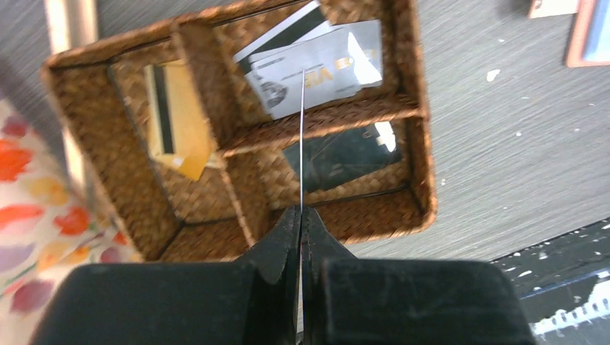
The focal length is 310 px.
**Question:** What's the distance from my viewpoint to the spot at pixel (188,16)? (Unit: millimetres) No need to be exact.
**Answer:** 195 millimeters

**Question:** Let me know whether the spot at pixel (451,270) is farther from the camera than 20 millimeters.
**Answer:** yes

**Question:** What is the depth value of the spot at pixel (470,130)? (Unit: millimetres) No need to be exact.
**Answer:** 287 millimeters

**Question:** Judge whether the spot at pixel (521,169) lies more than 700 millimeters away from the camera.
**Answer:** no

**Question:** How far does the spot at pixel (521,169) sit from the spot at pixel (206,20)? (Unit: millimetres) No need to be exact.
**Answer:** 308 millimeters

**Question:** Could you check if the spot at pixel (124,212) is closer to the camera than 100 millimeters?
**Answer:** no

